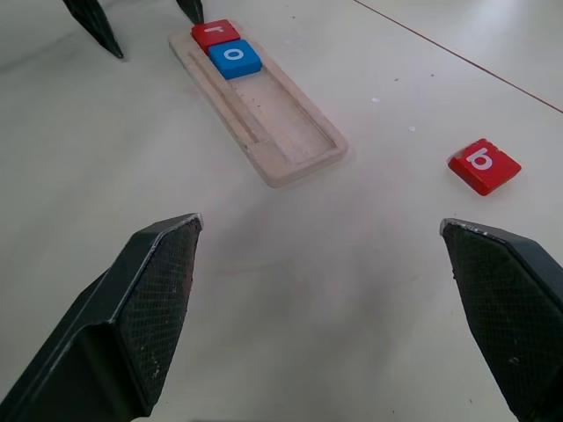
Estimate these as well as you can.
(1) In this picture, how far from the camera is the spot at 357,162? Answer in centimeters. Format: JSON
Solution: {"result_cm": 20.9}
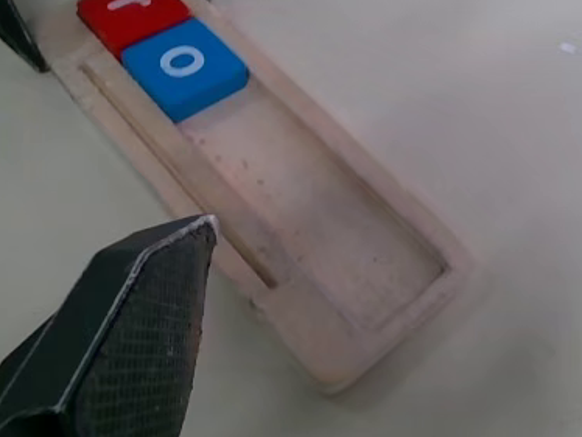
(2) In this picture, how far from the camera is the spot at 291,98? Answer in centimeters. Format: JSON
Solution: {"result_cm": 19.9}
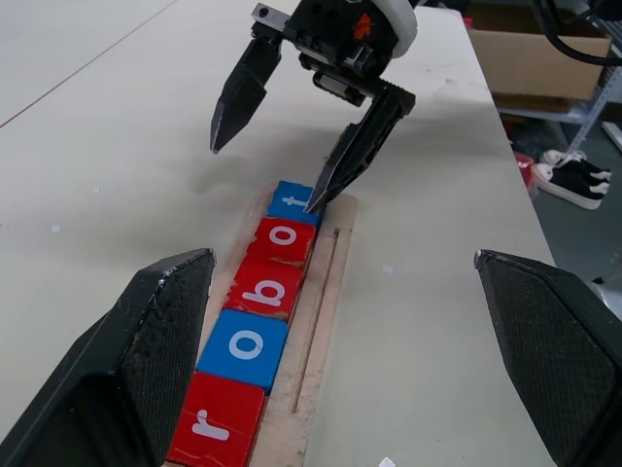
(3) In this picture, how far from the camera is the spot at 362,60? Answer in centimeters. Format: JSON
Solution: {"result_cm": 18.7}
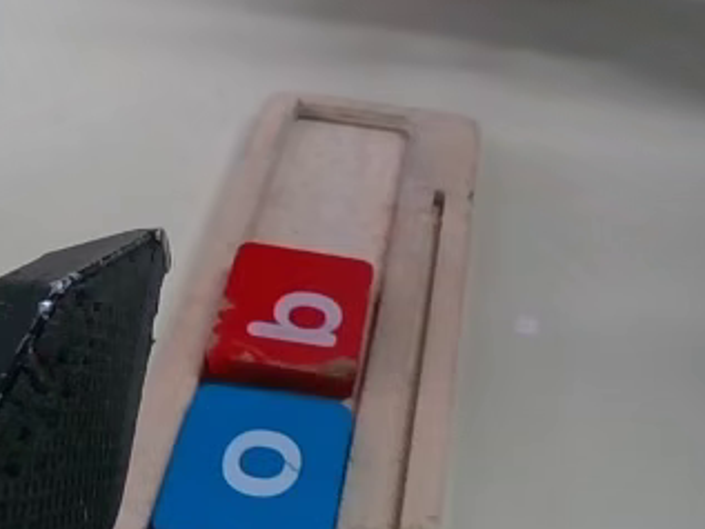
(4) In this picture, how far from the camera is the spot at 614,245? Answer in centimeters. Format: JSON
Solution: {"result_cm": 20.2}
